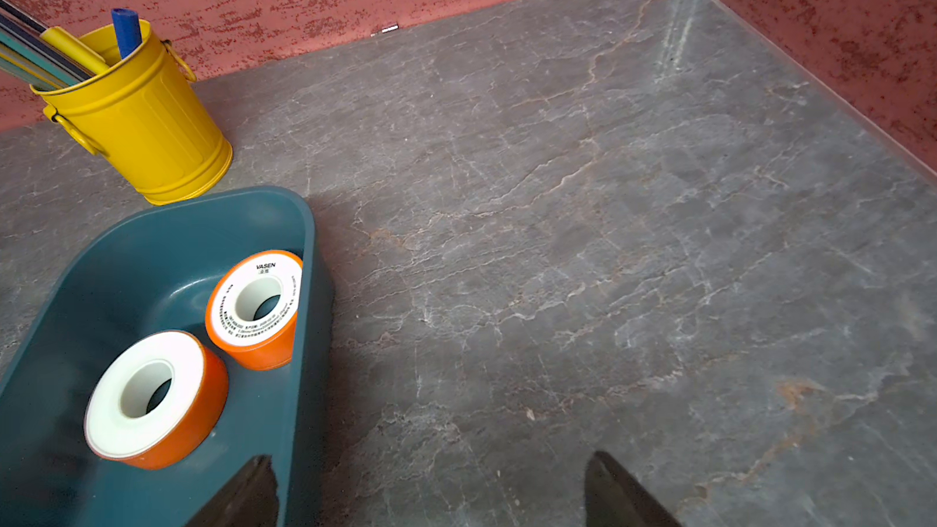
Q: Would the orange sealing tape roll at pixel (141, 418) sit on the left once the photo is rotated through 180 degrees?
A: no
Q: Would you agree or disagree that, from the camera's view, the orange sealing tape roll is not on the gripper's left?
A: disagree
